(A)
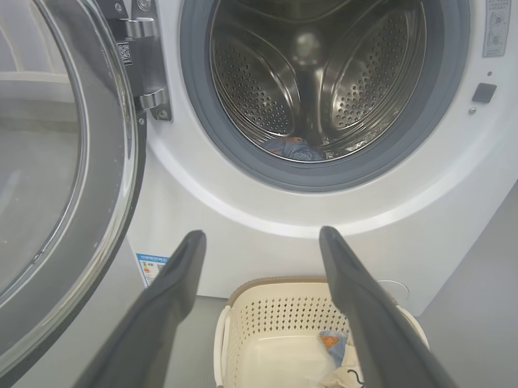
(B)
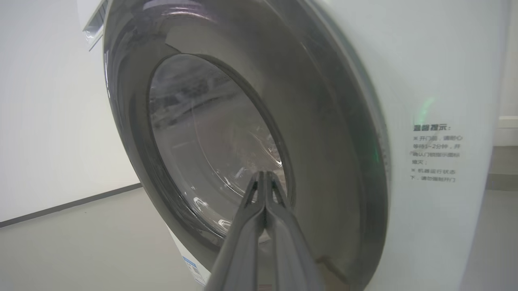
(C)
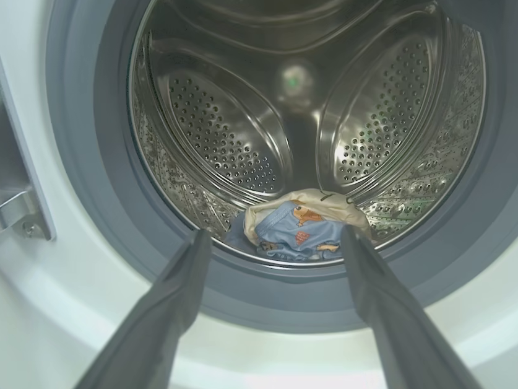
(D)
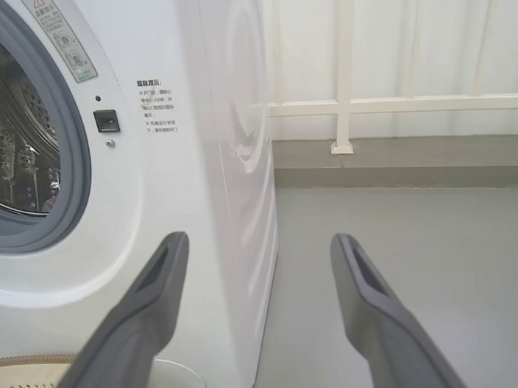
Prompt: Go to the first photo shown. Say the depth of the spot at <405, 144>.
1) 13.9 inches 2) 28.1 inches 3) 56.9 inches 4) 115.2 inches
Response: 1

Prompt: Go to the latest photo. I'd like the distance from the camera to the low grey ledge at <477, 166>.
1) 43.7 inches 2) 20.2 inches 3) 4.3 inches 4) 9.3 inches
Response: 1

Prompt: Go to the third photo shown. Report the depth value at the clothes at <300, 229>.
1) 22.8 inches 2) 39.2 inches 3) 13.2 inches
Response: 3

